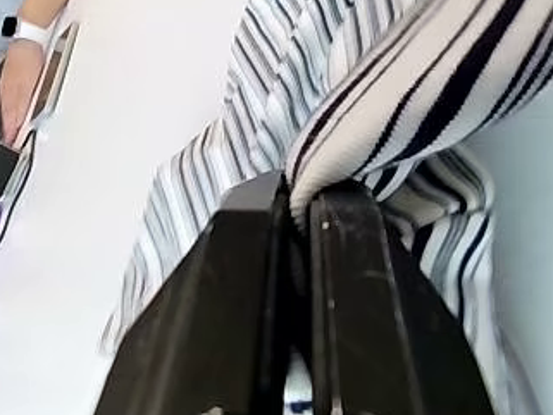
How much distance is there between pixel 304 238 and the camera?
7.9 cm

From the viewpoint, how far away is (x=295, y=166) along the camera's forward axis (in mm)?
83

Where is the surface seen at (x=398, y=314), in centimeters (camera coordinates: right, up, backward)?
(1.4, -1.2, -6.0)

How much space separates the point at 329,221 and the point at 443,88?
0.028 meters

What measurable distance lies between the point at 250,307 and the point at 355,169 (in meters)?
0.028

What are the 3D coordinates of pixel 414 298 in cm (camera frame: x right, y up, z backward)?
(1.7, -1.1, -6.2)

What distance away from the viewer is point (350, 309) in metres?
0.061

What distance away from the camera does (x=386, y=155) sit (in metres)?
0.080

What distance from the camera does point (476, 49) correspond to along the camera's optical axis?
0.078 meters

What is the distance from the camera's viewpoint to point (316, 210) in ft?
0.251

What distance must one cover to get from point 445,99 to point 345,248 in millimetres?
30

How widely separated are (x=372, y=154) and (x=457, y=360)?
3.3cm

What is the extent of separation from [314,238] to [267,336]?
0.017 metres

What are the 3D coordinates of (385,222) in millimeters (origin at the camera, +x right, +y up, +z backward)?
(15, -2, -73)

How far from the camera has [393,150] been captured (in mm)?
80

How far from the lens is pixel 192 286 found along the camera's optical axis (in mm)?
66

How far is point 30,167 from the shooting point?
698 millimetres
